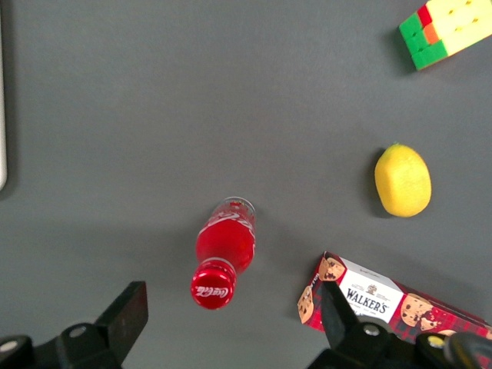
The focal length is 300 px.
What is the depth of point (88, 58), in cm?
34.0
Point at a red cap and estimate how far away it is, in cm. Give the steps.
Position in the image: (214, 278)
Opposite edges: (207, 307), (219, 259)
Apparent size = √((219 - 207)² + (307 - 259)²) = 49 px
Real size ≈ 3.1 cm
Depth = focal length × real size / apparent size = 300 × 3.1 / 49 = 19.0 cm
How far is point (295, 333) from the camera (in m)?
0.39
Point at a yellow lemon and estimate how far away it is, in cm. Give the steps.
Position in the image: (402, 176)
Opposite edges: (393, 143), (411, 215)
Apparent size = √((411 - 393)² + (215 - 143)²) = 74 px
Real size ≈ 8.2 cm
Depth = focal length × real size / apparent size = 300 × 8.2 / 74 = 33.2 cm
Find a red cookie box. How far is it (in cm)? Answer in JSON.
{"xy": [412, 313], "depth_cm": 34.3}
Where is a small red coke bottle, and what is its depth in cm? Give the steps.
Position in the image: (226, 237)
Opposite edges: (196, 249), (253, 256)
Apparent size = √((253 - 196)² + (256 - 249)²) = 57 px
Real size ≈ 4.9 cm
Depth = focal length × real size / apparent size = 300 × 4.9 / 57 = 25.8 cm
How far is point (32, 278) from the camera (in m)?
0.38
